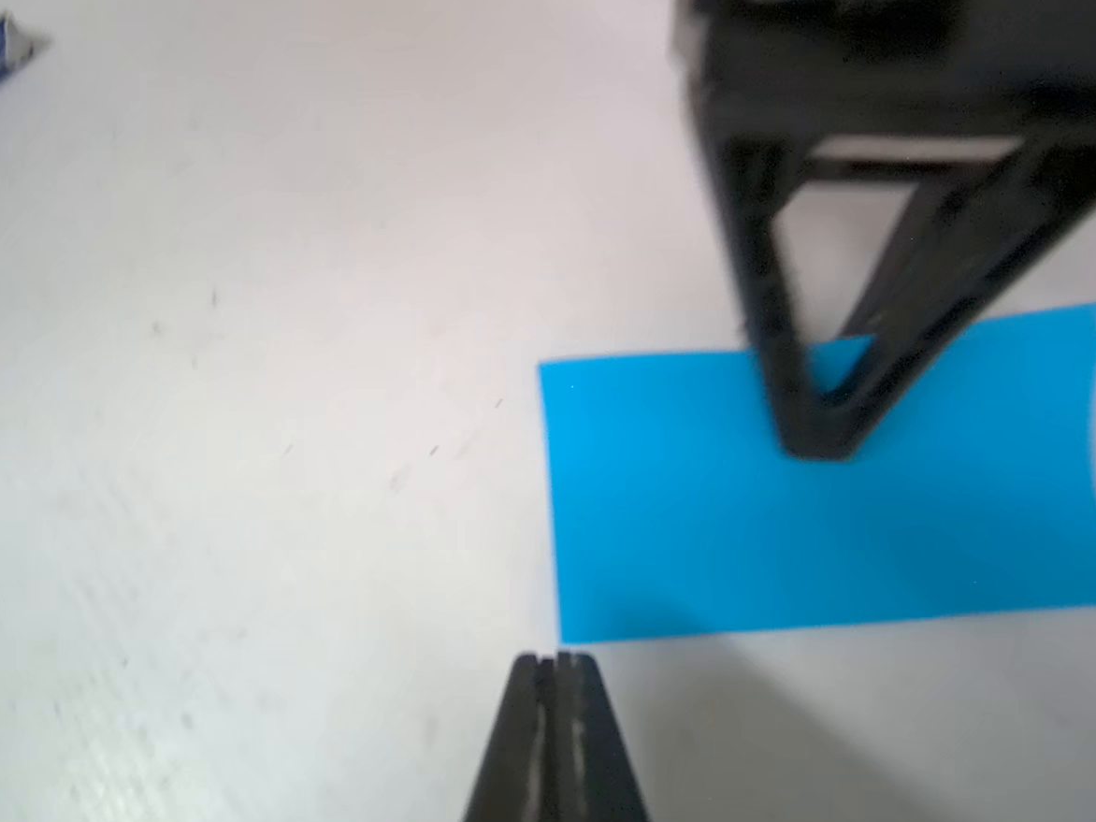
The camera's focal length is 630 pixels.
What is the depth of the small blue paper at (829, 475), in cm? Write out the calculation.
Real span ≈ 12.2 cm
Edges: (552, 498), (1091, 455)
Span in pixels = √((1091 − 552)² + (498 − 455)²) = 541 px
Distance = focal length × real span / span in pixels = 630 × 12.2 / 541 = 14.2 cm
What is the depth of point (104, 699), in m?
0.13
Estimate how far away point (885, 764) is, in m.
0.12
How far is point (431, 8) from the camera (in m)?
0.25
